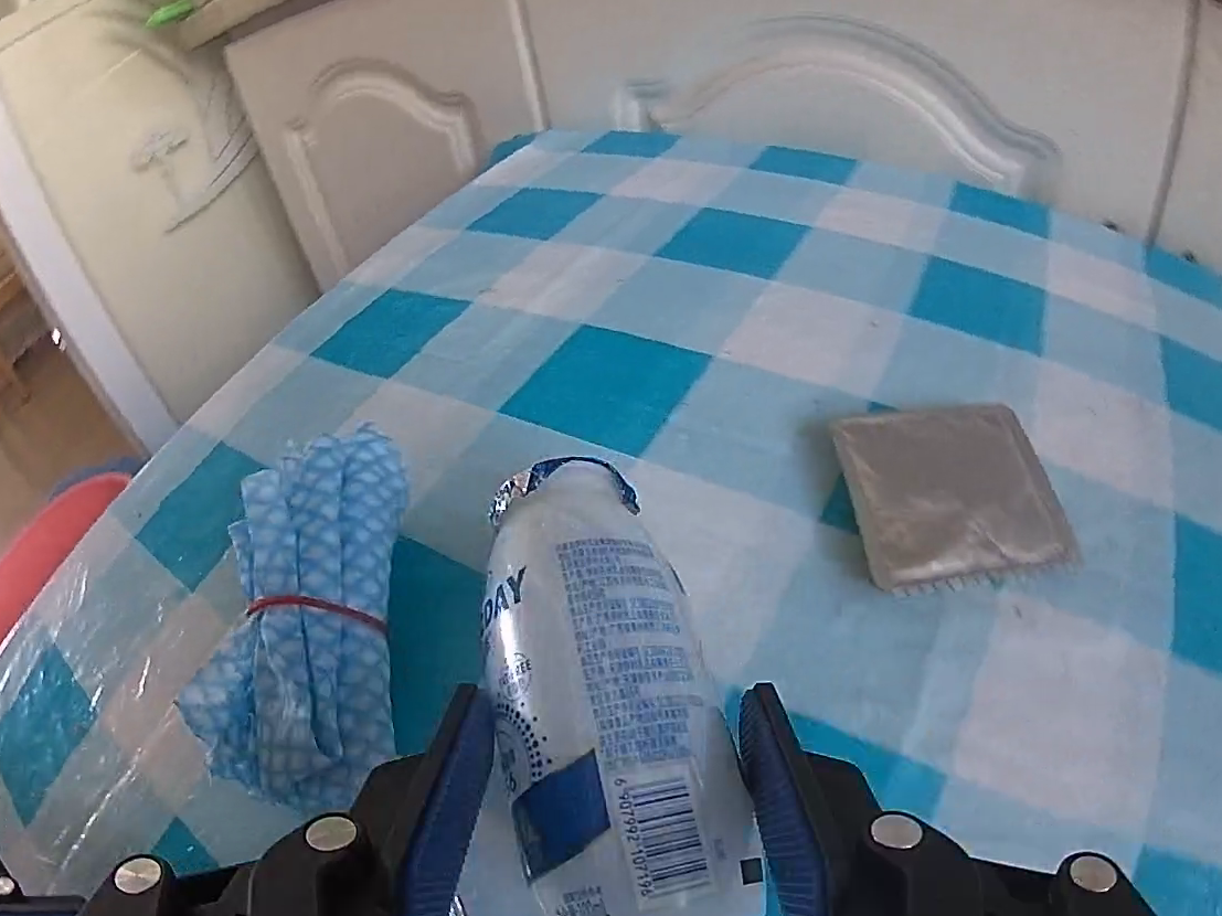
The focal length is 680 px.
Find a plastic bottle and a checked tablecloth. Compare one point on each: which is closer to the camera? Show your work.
Plastic bottle: at (607, 717), depth ~ 10.2 cm
Checked tablecloth: at (1115, 376), depth ~ 20.9 cm
Comparison: 10.2 < 20.9
Answer: plastic bottle
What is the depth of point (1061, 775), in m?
0.13
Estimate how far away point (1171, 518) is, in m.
0.17
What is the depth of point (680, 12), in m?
0.32
